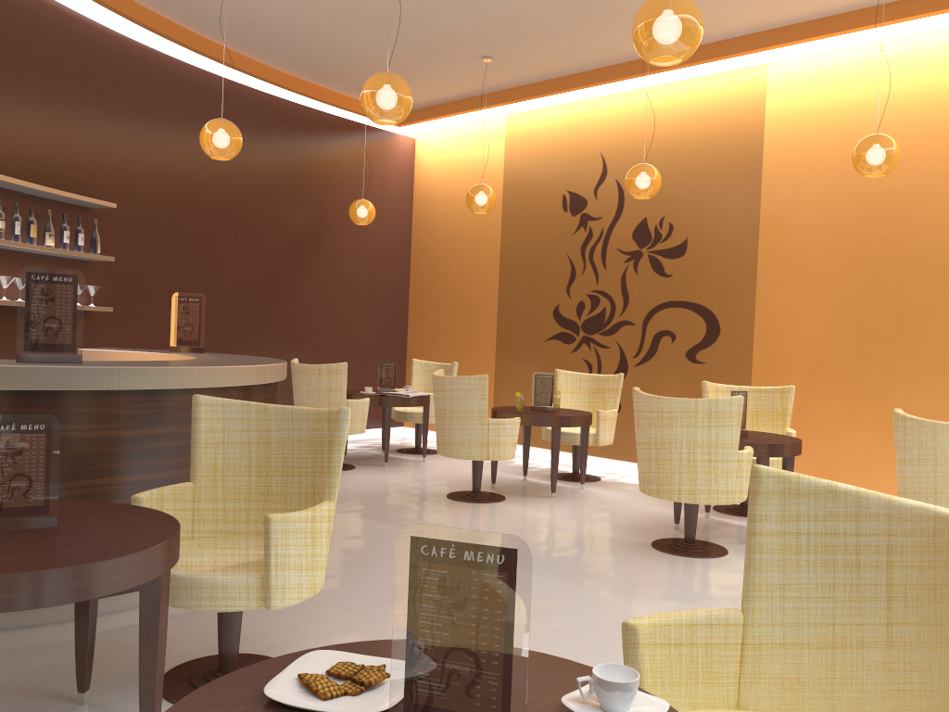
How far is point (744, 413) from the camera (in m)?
5.824
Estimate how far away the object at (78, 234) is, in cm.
667.5
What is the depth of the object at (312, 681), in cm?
140.4
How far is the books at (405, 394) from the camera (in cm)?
821.7
